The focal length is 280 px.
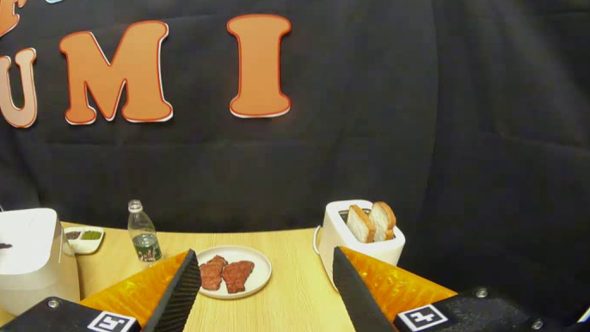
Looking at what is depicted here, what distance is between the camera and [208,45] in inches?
23.63

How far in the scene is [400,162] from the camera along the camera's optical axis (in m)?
0.81

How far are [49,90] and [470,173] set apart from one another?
124.9 cm

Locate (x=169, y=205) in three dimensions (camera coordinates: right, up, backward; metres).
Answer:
(-0.359, -0.143, -0.739)

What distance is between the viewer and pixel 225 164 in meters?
0.72

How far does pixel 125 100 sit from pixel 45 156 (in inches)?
14.25

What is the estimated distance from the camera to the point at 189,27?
57.2 centimetres

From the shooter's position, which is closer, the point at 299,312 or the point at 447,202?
the point at 299,312

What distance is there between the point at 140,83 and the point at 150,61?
7.1cm

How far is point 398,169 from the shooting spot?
0.82 meters

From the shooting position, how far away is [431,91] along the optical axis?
2.468 feet

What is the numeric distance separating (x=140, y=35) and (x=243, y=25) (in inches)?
10.97

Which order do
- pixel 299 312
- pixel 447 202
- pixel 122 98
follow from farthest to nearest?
1. pixel 447 202
2. pixel 122 98
3. pixel 299 312

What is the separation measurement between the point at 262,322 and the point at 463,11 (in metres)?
1.02

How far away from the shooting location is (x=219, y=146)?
27.59 inches

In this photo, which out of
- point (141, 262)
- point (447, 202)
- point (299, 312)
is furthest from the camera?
point (447, 202)

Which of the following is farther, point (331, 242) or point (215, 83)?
point (215, 83)

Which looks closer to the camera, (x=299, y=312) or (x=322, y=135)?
(x=299, y=312)

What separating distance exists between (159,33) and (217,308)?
29.37 inches

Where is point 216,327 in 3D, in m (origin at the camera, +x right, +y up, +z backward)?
(-0.133, -0.357, -0.425)

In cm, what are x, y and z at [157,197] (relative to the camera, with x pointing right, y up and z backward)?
(-39.2, -11.4, -72.3)

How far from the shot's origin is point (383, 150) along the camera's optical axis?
787 mm

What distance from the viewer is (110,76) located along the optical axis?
57.6cm
